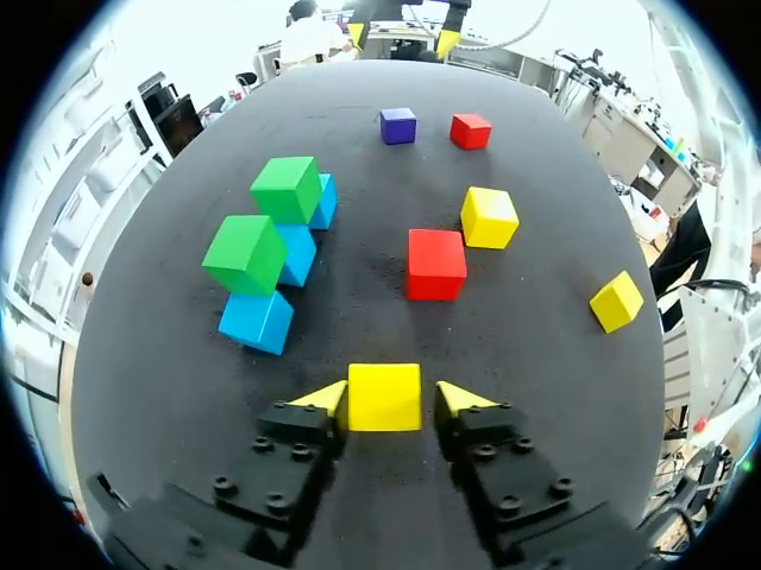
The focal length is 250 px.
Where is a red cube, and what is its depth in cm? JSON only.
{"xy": [436, 272], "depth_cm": 12.9}
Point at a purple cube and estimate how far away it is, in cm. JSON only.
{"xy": [397, 121], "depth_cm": 20.3}
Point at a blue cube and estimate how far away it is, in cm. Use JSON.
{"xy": [257, 321], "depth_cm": 11.4}
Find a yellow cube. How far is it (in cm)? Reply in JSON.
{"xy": [384, 391], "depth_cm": 10.3}
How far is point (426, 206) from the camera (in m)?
0.189
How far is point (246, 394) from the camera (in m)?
0.127
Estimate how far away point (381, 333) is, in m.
0.146
